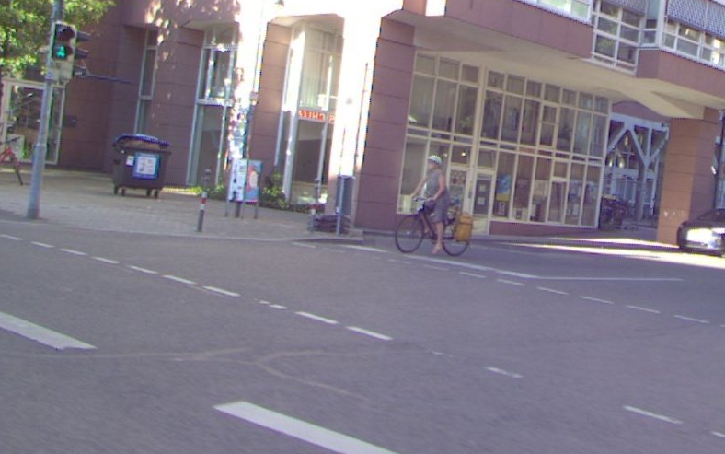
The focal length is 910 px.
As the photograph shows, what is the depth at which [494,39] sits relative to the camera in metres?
23.1

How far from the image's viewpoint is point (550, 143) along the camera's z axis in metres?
32.6

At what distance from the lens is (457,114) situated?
97.5ft

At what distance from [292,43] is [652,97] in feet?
39.3

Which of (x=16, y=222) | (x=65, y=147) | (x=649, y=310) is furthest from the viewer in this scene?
(x=65, y=147)

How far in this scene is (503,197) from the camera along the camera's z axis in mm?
31126

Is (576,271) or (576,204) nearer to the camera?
(576,271)

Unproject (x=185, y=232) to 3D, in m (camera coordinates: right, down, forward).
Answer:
(-2.94, 0.07, 16.32)

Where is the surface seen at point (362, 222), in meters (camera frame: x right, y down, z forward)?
(0.07, -0.12, 22.03)

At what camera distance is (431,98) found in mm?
29202

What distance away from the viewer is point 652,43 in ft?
87.0

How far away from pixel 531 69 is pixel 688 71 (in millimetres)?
5022

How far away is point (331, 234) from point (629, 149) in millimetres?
33353

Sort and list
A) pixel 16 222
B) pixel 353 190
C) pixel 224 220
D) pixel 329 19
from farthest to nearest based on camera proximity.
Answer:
pixel 329 19, pixel 224 220, pixel 353 190, pixel 16 222

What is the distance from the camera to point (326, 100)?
26.6 metres

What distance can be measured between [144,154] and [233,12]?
18.0 feet

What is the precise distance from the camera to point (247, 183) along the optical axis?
2019cm

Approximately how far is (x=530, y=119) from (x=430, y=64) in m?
5.21

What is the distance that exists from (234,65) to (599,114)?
1384 cm

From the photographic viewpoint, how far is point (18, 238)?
1276 centimetres

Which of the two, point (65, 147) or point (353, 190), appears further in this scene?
point (65, 147)

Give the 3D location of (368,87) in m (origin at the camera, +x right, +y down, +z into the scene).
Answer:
(0.18, -3.20, 21.79)
